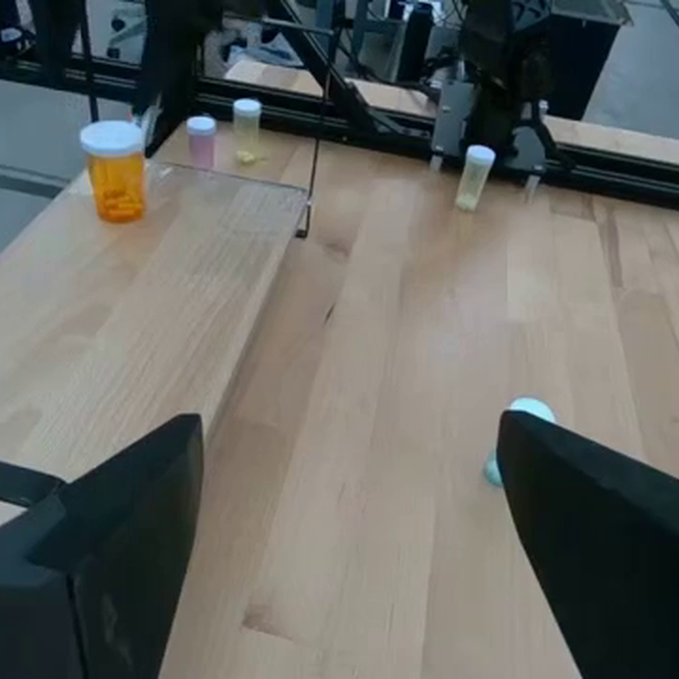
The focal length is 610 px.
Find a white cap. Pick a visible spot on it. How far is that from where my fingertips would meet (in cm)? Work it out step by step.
Where the fingertips would meet: at (366, 441), depth ≈ 10.9 cm
White cap: at (112, 138), depth ≈ 44.7 cm
Forward = object depth - fingertip depth = 44.7 - 10.9 = 33.8 cm
Right of the fingertips ≈ -15.4 cm
Down from the fingertips ≈ -16.5 cm
Total distance = √(forward² + right² + down²) = √(33.8² + (-15.4)² + (-16.5)²) = 40.6 cm
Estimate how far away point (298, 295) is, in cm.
51.2
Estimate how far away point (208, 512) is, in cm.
36.2
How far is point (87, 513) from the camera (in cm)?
6.7
